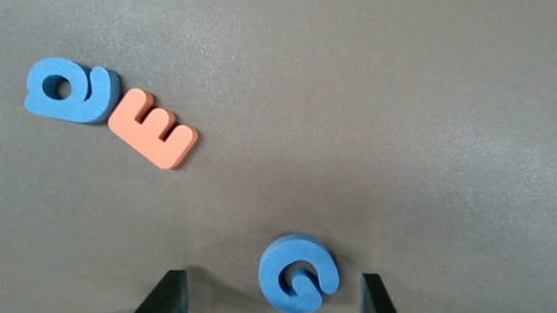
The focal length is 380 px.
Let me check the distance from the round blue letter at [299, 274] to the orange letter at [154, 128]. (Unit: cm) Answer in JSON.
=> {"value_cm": 8.3}
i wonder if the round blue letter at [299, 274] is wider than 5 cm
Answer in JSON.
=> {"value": false}
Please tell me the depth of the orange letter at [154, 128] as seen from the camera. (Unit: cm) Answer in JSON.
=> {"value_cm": 14.7}
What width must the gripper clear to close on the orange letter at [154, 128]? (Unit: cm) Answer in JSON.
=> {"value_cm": 2.0}
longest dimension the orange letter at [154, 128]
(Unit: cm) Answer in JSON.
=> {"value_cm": 3.3}
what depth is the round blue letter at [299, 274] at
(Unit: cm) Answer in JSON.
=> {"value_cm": 15.3}
